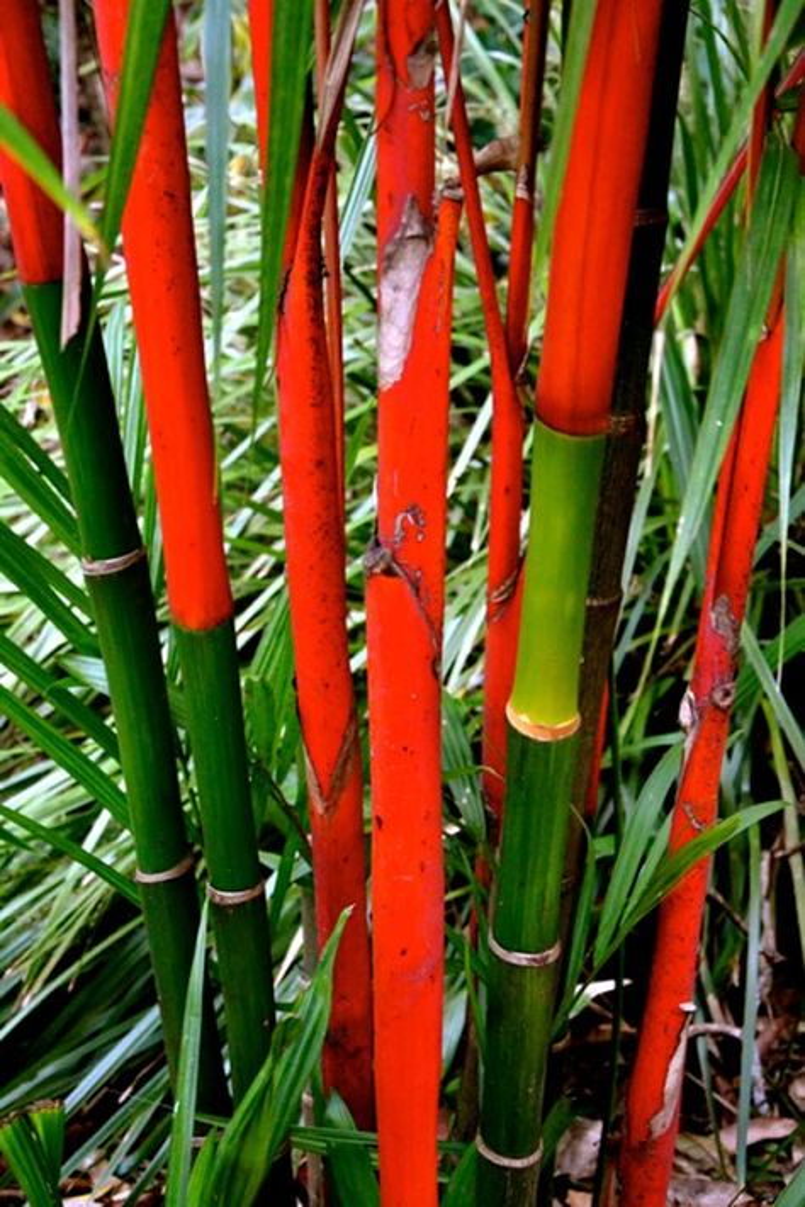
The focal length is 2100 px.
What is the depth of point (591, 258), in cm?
109.5
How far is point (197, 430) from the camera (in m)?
1.25
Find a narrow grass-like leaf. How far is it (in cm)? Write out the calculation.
Pixel: (736, 342)
Endpoints: (661, 613), (787, 151)
Size in pixels = √((787 − 661)² + (613 − 151)²) = 479 px
Actual size ≈ 26.5 cm
Depth = focal length × actual size ÷ size in pixels = 2100 × 26.5 ÷ 479 = 116.2 cm
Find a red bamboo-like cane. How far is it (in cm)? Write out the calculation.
Pixel: (325, 639)
Endpoints: (332, 123), (359, 1121)
Size in pixels = √((359 − 332)² + (1121 − 123)²) = 998 px
Actual size ≈ 62.4 cm
Depth = focal length × actual size ÷ size in pixels = 2100 × 62.4 ÷ 998 = 131.3 cm
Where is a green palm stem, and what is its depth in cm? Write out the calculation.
Pixel: (194, 544)
Endpoints: (118, 0), (279, 1197)
Size in pixels = √((279 − 118)² + (1197 − 0)²) = 1208 px
Actual size ≈ 73.8 cm
Depth = focal length × actual size ÷ size in pixels = 2100 × 73.8 ÷ 1208 = 128.3 cm
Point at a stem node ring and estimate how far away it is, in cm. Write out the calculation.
Pixel: (525, 954)
Endpoints: (489, 949), (557, 958)
Size in pixels = √((557 − 489)² + (958 − 949)²) = 69 px
Actual size ≈ 4.2 cm
Depth = focal length × actual size ÷ size in pixels = 2100 × 4.2 ÷ 69 = 127.8 cm
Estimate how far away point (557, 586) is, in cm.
116.5
